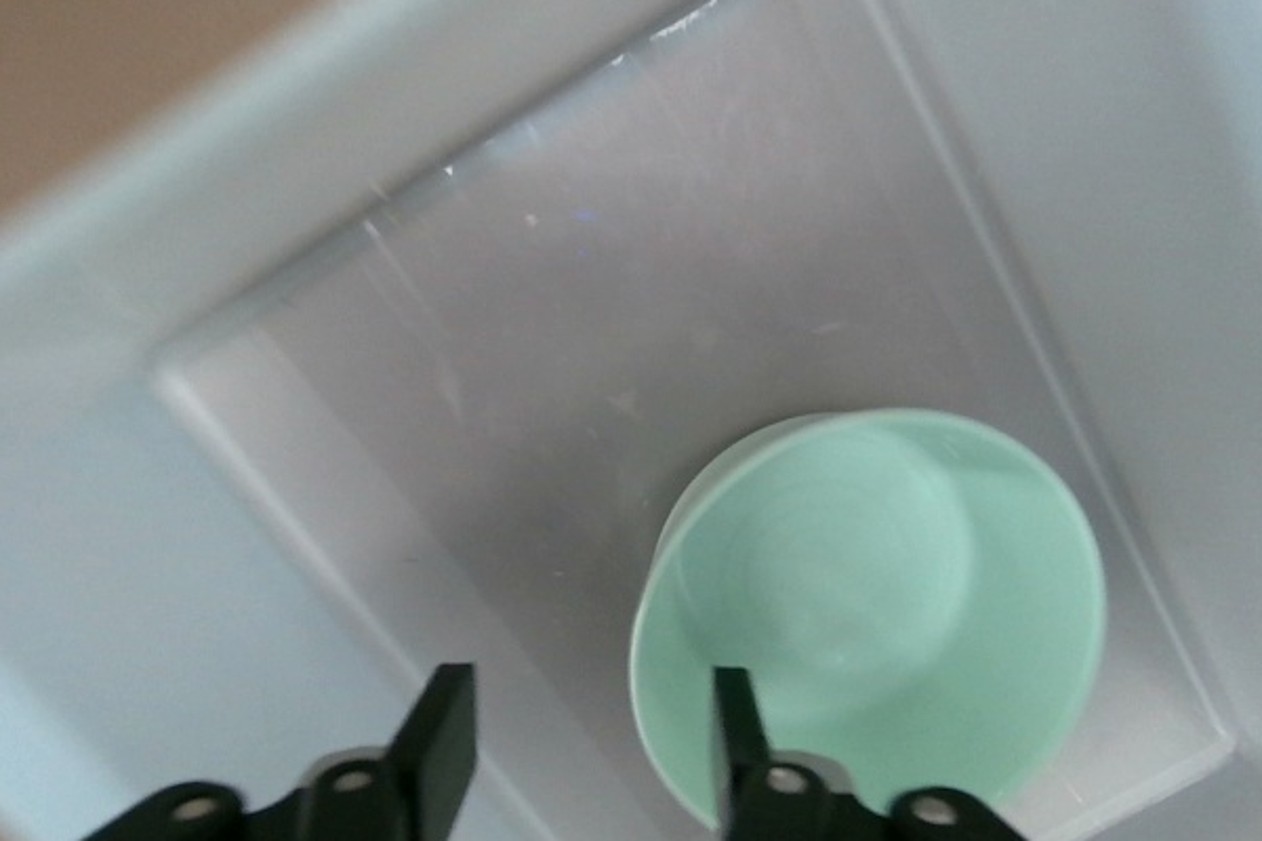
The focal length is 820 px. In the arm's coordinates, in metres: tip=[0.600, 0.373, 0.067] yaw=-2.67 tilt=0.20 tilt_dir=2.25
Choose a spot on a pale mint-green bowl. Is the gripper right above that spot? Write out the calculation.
Pale mint-green bowl: pixel (892, 564)
Spot straight below the gripper: (596, 541)
Error right in the picture ≈ 0.088 m
Error up in the picture ≈ -0.011 m
Picture right, in the arm's axes = (cos(yaw), sin(yaw)) = (cos(-2.67), sin(-2.67)) = (-0.891, -0.454)
Picture up, in the arm's axes = (-sin(yaw), cos(yaw)) = (0.454, -0.891)
Move = error right · picture right + error up · picture up = 0.088 · (-0.891, -0.454) + (-0.011) · (0.454, -0.891) = (-0.083, -0.030) m
Goal = tip + move = (0.600, 0.373) + (-0.083, -0.030) = (0.517, 0.343) m
Distance to move = √((-0.083)² + (-0.030)²) = 0.088 m
Lined up (within 0.02 m)? 0.088 ≥ 0.02, so no
